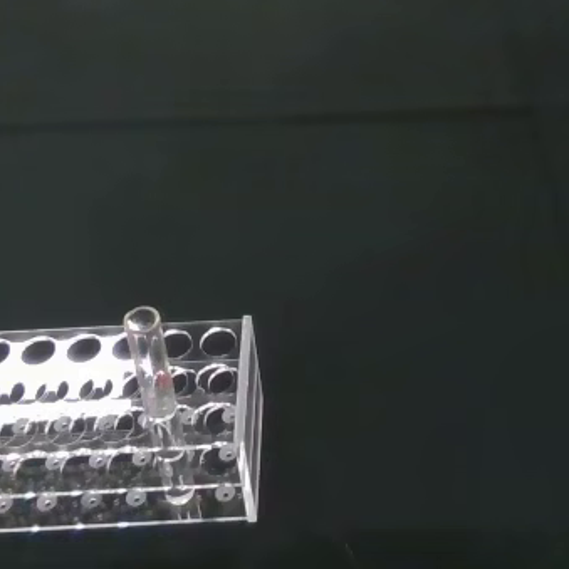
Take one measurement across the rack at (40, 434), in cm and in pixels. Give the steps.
True span ≈ 10.4 cm
Edge pixels: (36, 332), (44, 530)
Span in pixels = √((44 − 36)² + (530 − 332)²) = 198 px
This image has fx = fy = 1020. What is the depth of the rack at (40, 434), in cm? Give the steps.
Depth = focal length × true span ÷ span in pixels = 1020 × 10.4 ÷ 198 = 53.6 cm
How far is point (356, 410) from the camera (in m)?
0.594
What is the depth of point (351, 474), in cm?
56.3
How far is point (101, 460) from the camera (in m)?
0.551
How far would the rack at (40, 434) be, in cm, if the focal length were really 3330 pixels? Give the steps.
Depth = focal length × true span ÷ span in pixels = 3330 × 10.4 ÷ 198 = 174.9 cm
